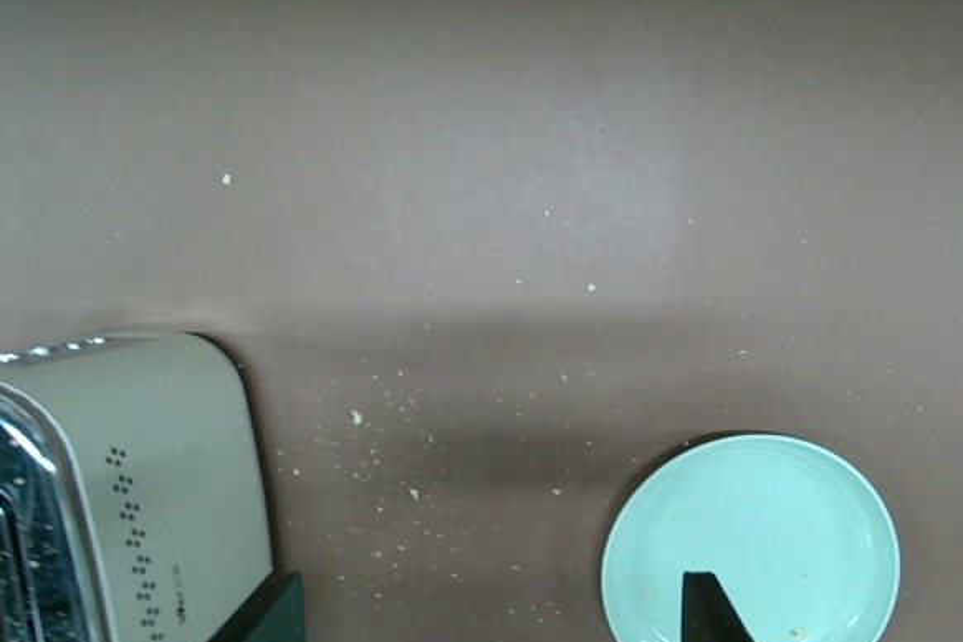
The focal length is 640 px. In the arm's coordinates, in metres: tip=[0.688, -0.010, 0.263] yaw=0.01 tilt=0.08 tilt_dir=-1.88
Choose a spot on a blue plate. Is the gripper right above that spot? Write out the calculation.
Blue plate: at (773, 513)
Spot straight below the gripper: (529, 369)
Error right in the picture ≈ 0.166 m
Error up in the picture ≈ -0.105 m
Picture right, in the arm's axes = (cos(yaw), sin(yaw)) = (cos(0.01), sin(0.01)) = (1.000, 0.010)
Picture up, in the arm's axes = (-sin(yaw), cos(yaw)) = (-0.010, 1.000)
Move = error right * picture right + error up * picture up = 0.166 * (1.000, 0.010) + (-0.105) * (-0.010, 1.000) = (0.167, -0.103) m
Target = tip + move = (0.688, -0.010) + (0.167, -0.103) = (0.855, -0.113) m
Length of the move = sqrt(0.167^2 + (-0.103)^2) = 0.196 m
Lined up (within 0.02 m)? 0.196 >= 0.02, so no
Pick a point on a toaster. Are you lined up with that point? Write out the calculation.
Toaster: at (134, 522)
Spot straight below the gripper: (529, 369)
Error right in the picture ≈ -0.180 m
Error up in the picture ≈ -0.039 m
Picture right, in the arm's axes = (cos(yaw), sin(yaw)) = (cos(0.01), sin(0.01)) = (1.000, 0.010)
Picture up, in the arm's axes = (-sin(yaw), cos(yaw)) = (-0.010, 1.000)
Move = error right * picture right + error up * picture up = -0.180 * (1.000, 0.010) + (-0.039) * (-0.010, 1.000) = (-0.180, -0.041) m
Target = tip + move = (0.688, -0.010) + (-0.180, -0.041) = (0.508, -0.051) m
Length of the move = sqrt((-0.180)^2 + (-0.041)^2) = 0.185 m
Lined up (within 0.02 m)? 0.185 >= 0.02, so no
